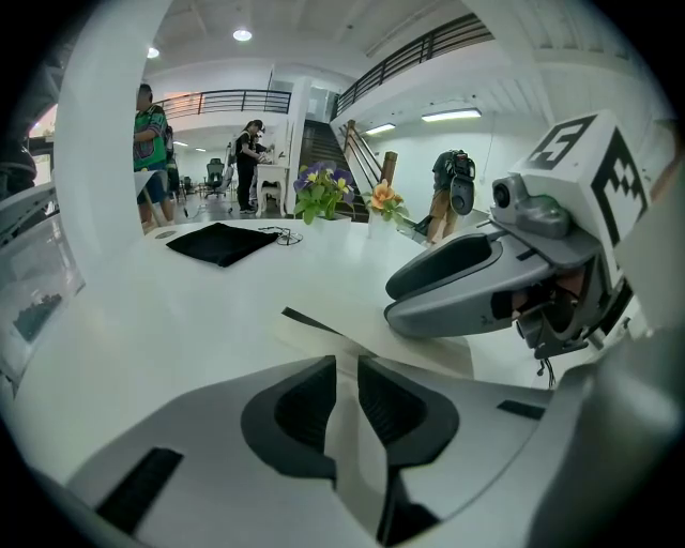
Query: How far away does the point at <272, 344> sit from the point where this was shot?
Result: Approximately 13 centimetres.
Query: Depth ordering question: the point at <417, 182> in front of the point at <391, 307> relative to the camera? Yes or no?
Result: No.
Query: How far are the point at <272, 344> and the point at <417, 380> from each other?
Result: Approximately 11 centimetres.
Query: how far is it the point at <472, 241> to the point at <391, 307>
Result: Approximately 8 centimetres.
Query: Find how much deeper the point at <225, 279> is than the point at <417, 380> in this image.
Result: Approximately 12 centimetres.
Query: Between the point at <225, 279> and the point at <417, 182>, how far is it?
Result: Approximately 381 centimetres.
